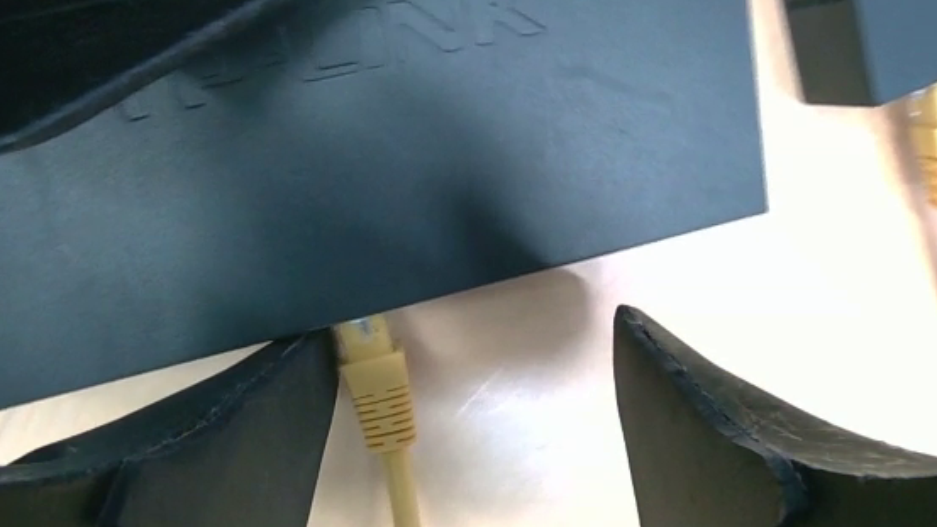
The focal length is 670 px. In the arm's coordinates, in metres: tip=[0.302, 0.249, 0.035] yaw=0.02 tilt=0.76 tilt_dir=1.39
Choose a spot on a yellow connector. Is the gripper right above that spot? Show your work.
Yellow connector: at (371, 363)
Spot straight below the gripper: (471, 320)
Offset right in the picture: about -0.022 m
Offset up in the picture: about -0.005 m
Picture right, in the arm's axes = (cos(yaw), sin(yaw)) = (cos(0.02), sin(0.02)) = (1.000, 0.020)
Picture up, in the arm's axes = (-sin(yaw), cos(yaw)) = (-0.020, 1.000)
Move = offset right * picture right + offset up * picture up = -0.022 * (1.000, 0.020) + (-0.005) * (-0.020, 1.000) = (-0.022, -0.005) m
Target = tip + move = (0.302, 0.249) + (-0.022, -0.005) = (0.280, 0.244) m
Distance to move = sqrt((-0.022)^2 + (-0.005)^2) = 0.023 m
Lined up (within 0.02 m)? 0.023 >= 0.02, so no
